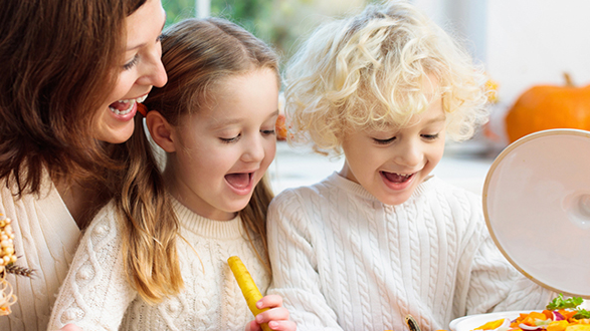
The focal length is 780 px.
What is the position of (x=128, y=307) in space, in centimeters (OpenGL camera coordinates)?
(-27, -23, -123)

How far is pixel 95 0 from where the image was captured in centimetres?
104

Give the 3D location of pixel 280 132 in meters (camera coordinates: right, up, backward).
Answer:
(-0.04, 0.09, -2.23)

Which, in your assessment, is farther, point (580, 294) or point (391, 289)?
point (391, 289)

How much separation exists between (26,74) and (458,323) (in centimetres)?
66

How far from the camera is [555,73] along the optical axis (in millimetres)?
2731

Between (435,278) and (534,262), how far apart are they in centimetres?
25

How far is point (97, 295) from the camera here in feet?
3.63

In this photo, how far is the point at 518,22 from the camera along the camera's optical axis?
8.88 ft

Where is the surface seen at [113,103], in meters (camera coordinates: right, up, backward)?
(-0.27, 0.09, -1.15)

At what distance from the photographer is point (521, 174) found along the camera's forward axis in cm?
108

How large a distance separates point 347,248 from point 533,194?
1.09ft

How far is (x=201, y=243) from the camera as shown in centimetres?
127

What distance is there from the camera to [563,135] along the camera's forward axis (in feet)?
3.33

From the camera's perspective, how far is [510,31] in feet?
8.88

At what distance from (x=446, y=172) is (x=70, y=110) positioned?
1.46 meters

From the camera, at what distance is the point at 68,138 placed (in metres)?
1.10

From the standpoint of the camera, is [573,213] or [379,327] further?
[379,327]

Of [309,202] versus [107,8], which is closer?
[107,8]

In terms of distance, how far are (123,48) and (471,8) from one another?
1.94 metres

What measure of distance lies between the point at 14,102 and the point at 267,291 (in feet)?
1.67
